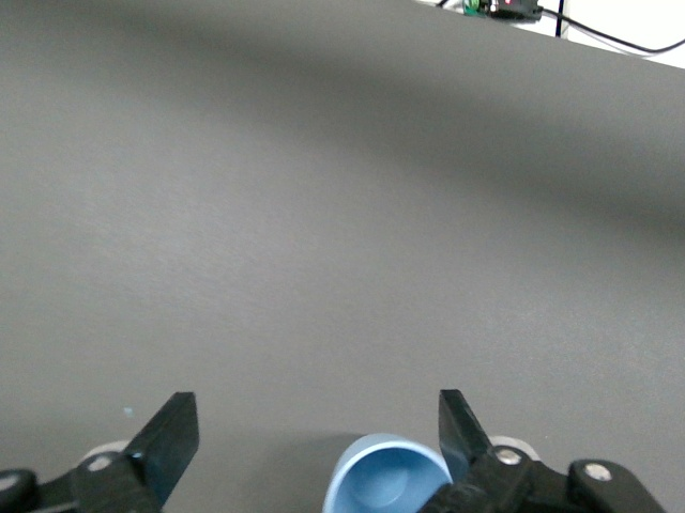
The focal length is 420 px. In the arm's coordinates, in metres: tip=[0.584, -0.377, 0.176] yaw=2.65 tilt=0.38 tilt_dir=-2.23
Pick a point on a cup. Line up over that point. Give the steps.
Cup: at (385, 483)
Going straight down, the gripper lands at: (320, 400)
Error right in the picture ≈ 0.049 m
Error up in the picture ≈ -0.061 m
Picture right, in the arm's axes = (cos(yaw), sin(yaw)) = (cos(2.65), sin(2.65)) = (-0.882, 0.472)
Picture up, in the arm's axes = (-sin(yaw), cos(yaw)) = (-0.472, -0.882)
Move = error right × picture right + error up × picture up = 0.049 × (-0.882, 0.472) + (-0.061) × (-0.472, -0.882) = (-0.014, 0.077) m
Goal = tip + move = (0.584, -0.377) + (-0.014, 0.077) = (0.570, -0.300) m
Distance to move = √((-0.014)² + 0.077²) = 0.078 m
Lined up to begin with (within 0.02 m)? 0.078 ≥ 0.02, so no
